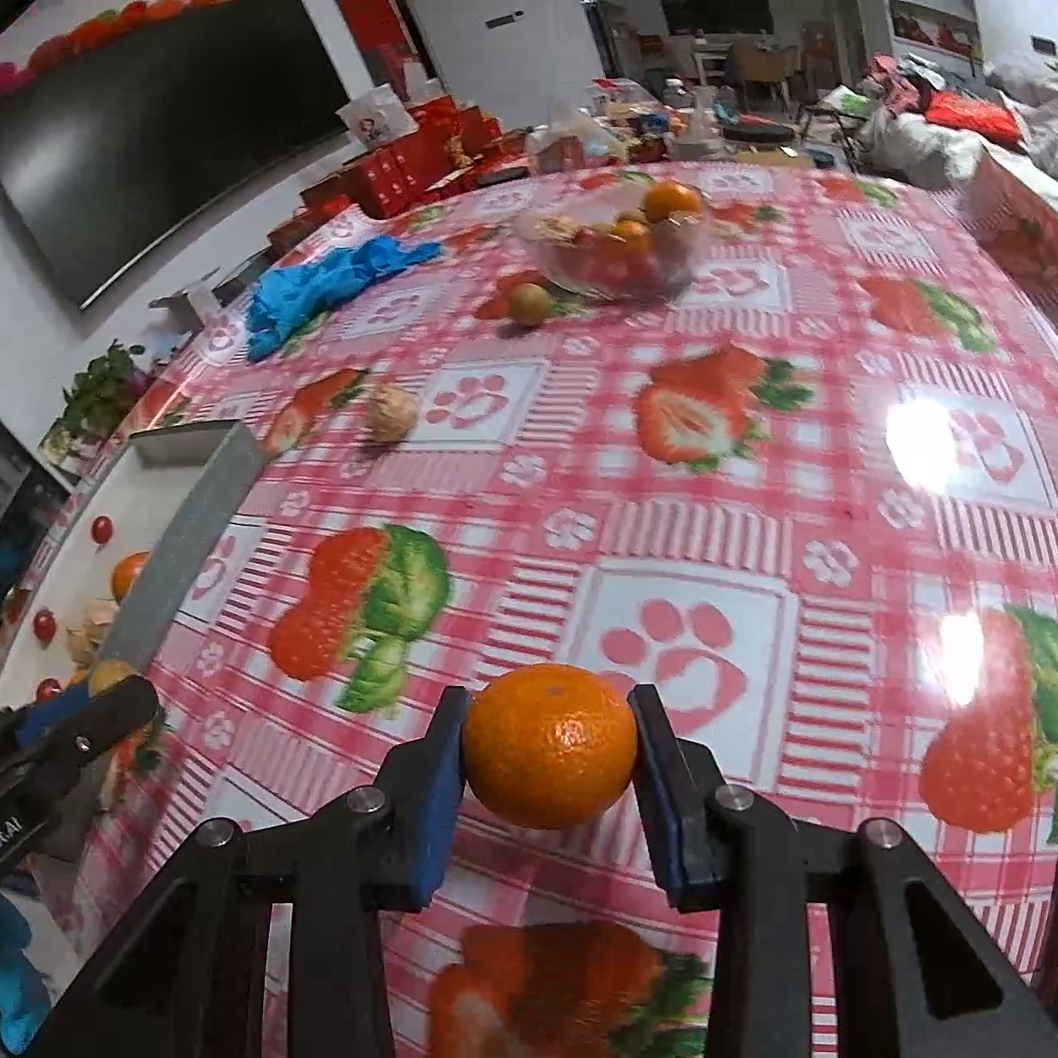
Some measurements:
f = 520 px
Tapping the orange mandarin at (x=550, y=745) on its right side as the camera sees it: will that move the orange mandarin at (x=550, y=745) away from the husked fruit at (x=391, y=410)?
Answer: no
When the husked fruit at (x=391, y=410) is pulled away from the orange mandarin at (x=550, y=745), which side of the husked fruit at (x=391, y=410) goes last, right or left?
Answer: right
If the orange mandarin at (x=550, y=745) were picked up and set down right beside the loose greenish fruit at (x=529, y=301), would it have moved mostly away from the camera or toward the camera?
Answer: away from the camera
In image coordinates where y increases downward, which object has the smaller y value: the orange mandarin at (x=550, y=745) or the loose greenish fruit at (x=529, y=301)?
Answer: the loose greenish fruit
